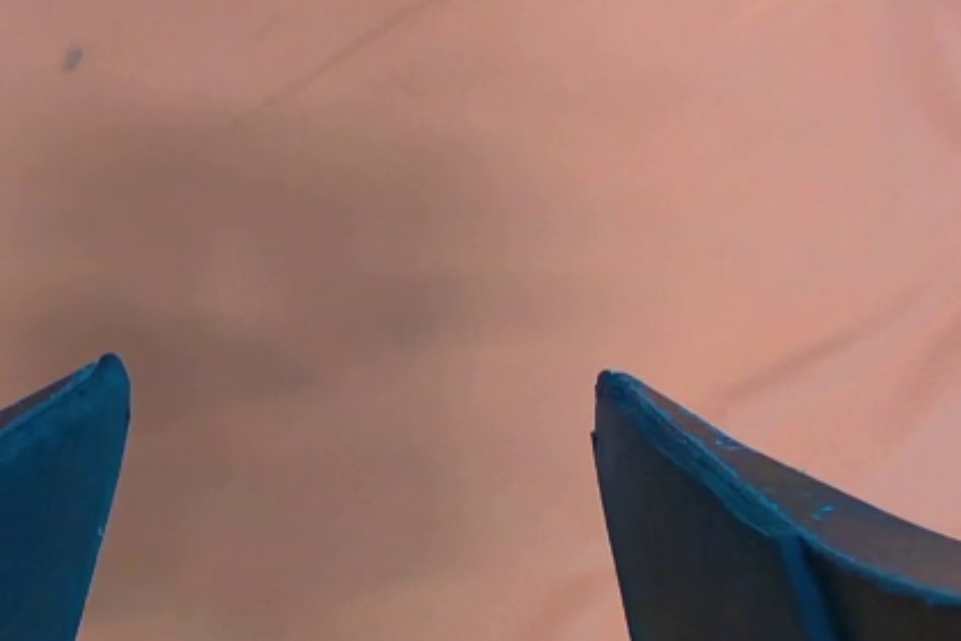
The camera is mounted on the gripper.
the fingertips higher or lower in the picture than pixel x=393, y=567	Higher.
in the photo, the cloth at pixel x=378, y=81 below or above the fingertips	Above.
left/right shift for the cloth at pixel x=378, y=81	Right: 1mm.
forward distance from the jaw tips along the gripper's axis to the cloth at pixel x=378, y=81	101mm.
